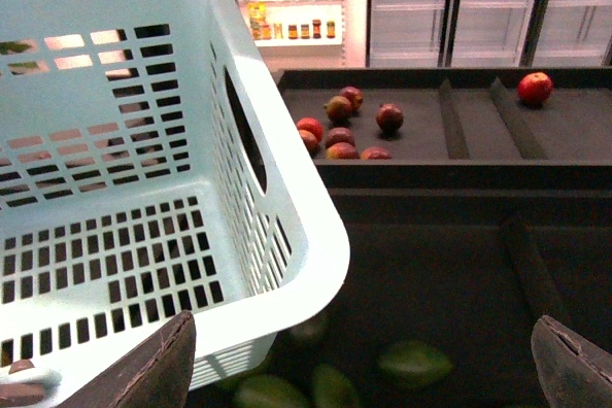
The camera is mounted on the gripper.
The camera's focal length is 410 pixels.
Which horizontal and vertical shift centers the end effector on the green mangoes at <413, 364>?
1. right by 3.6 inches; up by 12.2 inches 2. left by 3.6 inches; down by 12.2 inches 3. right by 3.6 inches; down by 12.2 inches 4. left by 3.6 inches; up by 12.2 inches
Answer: 3
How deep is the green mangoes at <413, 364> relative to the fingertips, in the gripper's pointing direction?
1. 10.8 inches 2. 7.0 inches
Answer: 1
